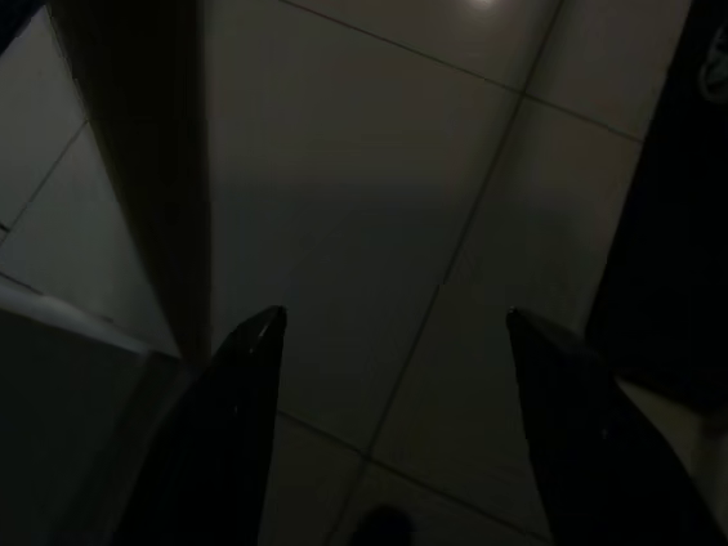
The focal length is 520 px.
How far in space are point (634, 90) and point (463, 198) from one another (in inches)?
13.68

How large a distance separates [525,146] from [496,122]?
2.28 inches

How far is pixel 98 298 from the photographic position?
2.345 ft

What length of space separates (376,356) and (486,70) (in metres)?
0.499

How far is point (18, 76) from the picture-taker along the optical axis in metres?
0.809

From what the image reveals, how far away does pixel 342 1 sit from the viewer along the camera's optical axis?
861 millimetres

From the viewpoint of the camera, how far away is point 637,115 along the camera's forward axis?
2.680 feet

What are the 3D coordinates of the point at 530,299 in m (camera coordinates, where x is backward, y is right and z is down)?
(-0.729, 0.235, 0.037)

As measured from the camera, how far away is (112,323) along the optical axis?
0.701 m

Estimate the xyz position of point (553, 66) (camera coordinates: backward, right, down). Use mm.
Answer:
(-838, 311, -340)

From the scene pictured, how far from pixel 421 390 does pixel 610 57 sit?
24.83 inches

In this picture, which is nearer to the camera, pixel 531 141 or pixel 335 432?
pixel 335 432

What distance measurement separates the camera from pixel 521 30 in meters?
0.855

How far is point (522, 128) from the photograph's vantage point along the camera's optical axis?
80.9 centimetres

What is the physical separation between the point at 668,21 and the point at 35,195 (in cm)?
105.8

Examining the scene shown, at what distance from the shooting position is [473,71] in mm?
833

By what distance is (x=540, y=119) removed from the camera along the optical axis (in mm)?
814

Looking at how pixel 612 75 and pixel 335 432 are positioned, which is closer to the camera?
pixel 335 432

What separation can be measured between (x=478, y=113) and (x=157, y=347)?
59.1 centimetres

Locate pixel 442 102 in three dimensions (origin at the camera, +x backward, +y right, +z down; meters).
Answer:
(-0.818, 0.126, -0.272)

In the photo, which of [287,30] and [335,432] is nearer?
[335,432]
